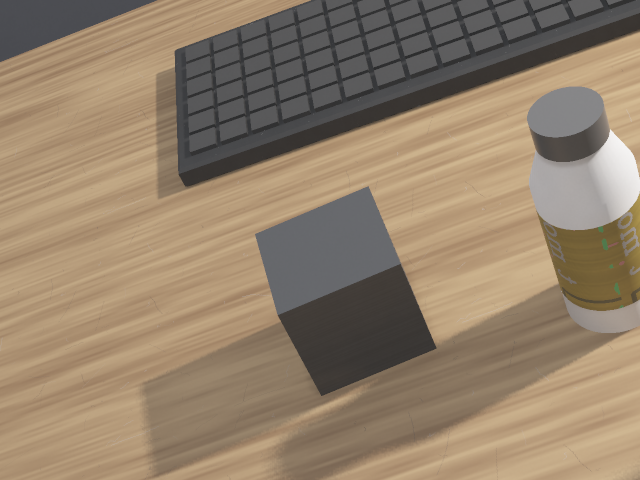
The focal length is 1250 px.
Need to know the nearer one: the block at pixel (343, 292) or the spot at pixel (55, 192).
The block at pixel (343, 292).
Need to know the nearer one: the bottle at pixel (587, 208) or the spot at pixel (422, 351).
The bottle at pixel (587, 208).
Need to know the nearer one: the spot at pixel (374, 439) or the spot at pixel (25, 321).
The spot at pixel (374, 439).
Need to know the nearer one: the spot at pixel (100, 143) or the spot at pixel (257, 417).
The spot at pixel (257, 417).
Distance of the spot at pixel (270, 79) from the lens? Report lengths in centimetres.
Roughly 74.0cm.
